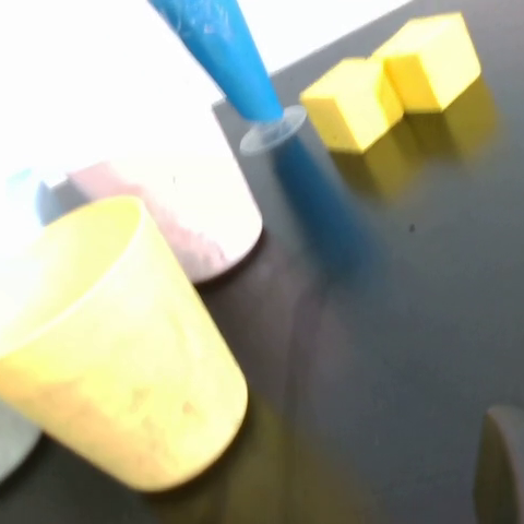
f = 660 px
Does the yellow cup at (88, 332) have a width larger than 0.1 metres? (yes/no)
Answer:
No
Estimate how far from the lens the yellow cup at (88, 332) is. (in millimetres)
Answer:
189 millimetres
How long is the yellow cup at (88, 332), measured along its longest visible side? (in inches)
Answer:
4.0 inches
